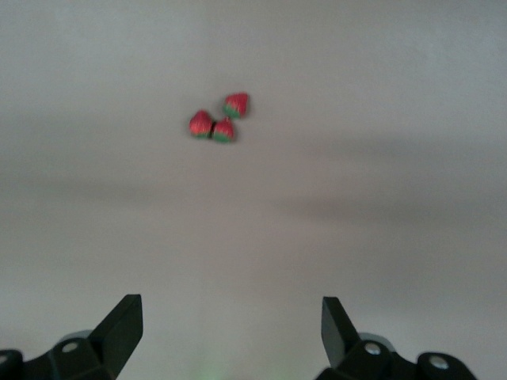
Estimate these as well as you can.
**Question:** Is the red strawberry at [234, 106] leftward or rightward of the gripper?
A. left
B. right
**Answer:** A

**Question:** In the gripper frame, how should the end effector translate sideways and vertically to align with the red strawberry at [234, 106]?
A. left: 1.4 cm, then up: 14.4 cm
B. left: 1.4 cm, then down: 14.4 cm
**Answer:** A

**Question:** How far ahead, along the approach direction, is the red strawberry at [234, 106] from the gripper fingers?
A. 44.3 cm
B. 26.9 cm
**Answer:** B

